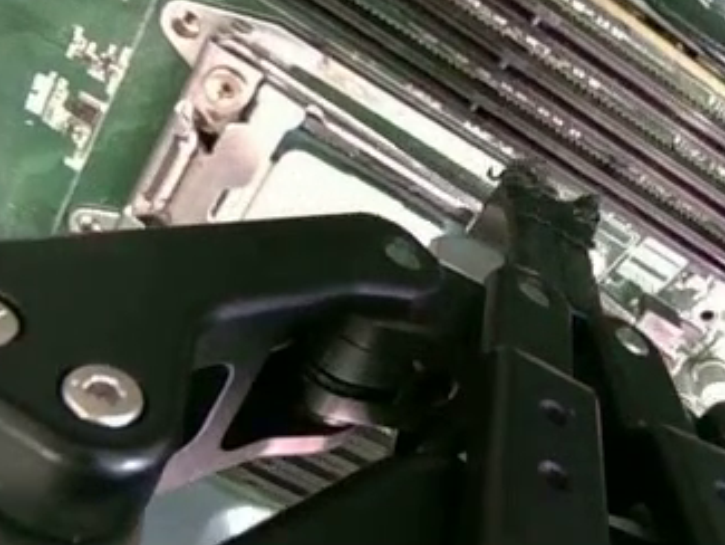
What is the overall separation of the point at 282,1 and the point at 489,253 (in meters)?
0.065

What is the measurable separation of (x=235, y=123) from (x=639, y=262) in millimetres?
89

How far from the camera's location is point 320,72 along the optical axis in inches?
6.76

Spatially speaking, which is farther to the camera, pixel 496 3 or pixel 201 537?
pixel 201 537

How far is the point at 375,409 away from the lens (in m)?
0.110

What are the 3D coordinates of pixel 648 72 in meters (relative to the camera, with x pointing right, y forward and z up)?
(0.053, 0.160, 0.037)

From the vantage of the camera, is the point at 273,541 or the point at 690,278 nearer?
the point at 273,541

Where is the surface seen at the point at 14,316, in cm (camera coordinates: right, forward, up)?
(-2.9, 7.9, -0.4)

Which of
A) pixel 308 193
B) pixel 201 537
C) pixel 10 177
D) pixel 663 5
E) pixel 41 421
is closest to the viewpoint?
pixel 41 421

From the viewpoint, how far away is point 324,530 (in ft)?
0.242

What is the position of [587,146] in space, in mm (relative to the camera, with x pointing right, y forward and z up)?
(45, 174, 25)

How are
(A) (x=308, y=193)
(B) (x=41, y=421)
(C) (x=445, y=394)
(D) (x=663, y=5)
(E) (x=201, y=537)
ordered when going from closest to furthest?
(B) (x=41, y=421), (C) (x=445, y=394), (D) (x=663, y=5), (A) (x=308, y=193), (E) (x=201, y=537)

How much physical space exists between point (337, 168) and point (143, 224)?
47 mm

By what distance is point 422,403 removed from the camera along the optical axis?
111 mm

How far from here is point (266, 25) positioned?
0.555ft

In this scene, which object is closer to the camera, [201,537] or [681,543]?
[681,543]

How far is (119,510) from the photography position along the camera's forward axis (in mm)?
74

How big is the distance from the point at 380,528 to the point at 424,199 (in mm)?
112

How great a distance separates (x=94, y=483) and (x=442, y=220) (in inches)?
4.77

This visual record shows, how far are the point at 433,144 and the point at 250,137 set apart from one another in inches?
1.41

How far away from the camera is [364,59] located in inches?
6.68

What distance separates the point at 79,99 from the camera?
0.614ft

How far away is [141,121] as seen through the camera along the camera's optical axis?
188 mm
